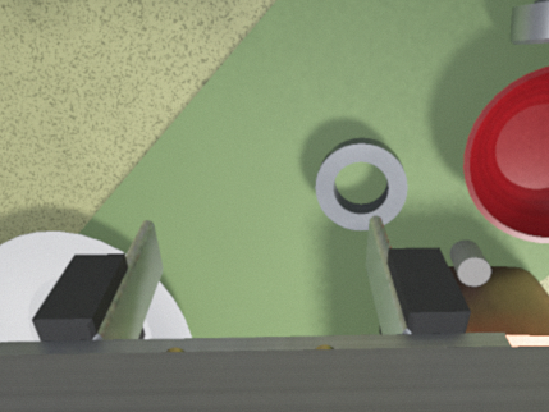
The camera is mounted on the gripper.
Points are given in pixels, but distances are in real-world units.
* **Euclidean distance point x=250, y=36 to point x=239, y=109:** 1.7 inches.
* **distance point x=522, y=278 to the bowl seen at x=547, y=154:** 2.9 inches.
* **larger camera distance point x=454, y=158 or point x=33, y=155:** Point x=33, y=155.
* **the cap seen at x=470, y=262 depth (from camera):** 10.0 inches.
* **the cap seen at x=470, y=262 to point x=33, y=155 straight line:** 11.6 inches.
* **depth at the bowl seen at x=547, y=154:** 9.7 inches.
